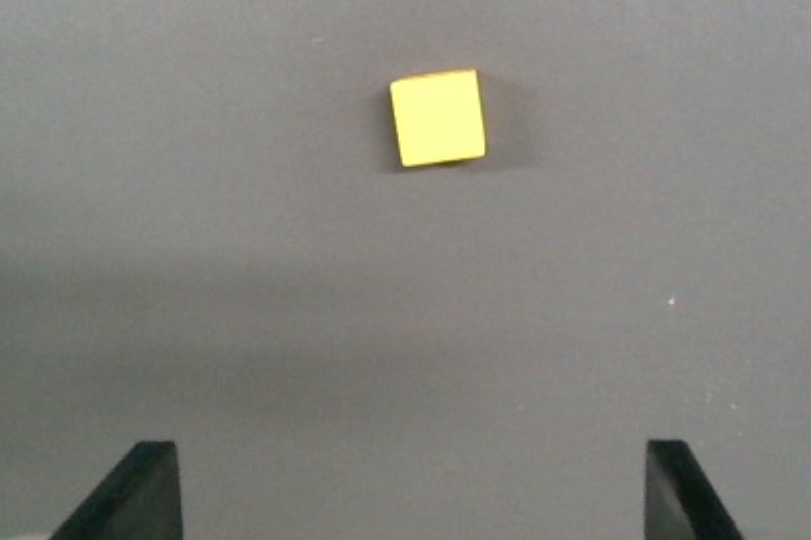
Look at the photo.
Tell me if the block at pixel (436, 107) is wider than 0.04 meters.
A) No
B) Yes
B)
